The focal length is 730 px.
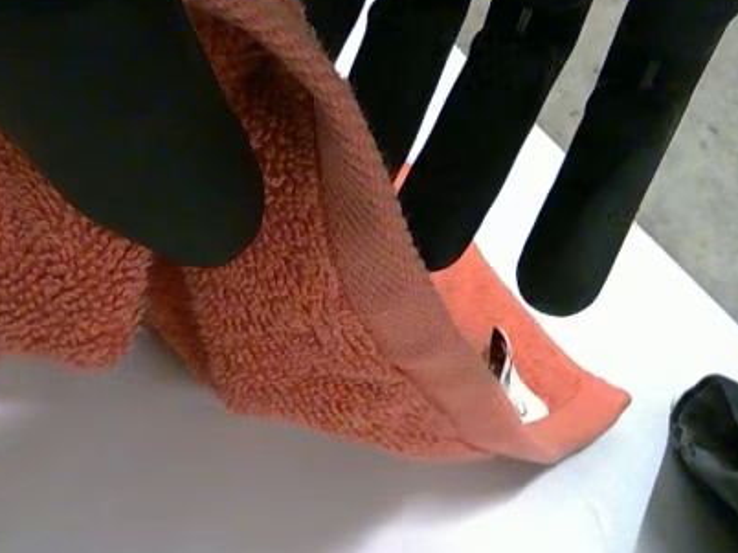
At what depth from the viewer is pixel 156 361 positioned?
0.555ft

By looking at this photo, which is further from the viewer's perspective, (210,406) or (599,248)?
(210,406)

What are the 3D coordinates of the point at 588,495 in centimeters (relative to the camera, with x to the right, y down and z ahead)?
(7.2, 7.2, 23.8)

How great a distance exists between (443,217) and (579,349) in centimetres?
19.4

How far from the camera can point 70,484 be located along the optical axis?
0.470 feet

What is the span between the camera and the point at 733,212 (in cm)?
52.6

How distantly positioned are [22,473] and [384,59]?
10.7 cm

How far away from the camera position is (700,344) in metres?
0.417

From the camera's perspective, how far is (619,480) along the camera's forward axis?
255 millimetres

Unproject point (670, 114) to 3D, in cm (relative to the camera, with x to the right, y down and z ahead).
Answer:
(4.9, -2.6, 11.9)

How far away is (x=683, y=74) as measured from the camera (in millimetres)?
116

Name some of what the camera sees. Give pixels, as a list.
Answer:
- towel (290, 278)

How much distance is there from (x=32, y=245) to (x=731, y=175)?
1.718 feet

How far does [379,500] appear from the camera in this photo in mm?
184

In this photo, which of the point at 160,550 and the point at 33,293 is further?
the point at 160,550

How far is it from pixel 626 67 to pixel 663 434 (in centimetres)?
22.2

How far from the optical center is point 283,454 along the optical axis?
175 mm
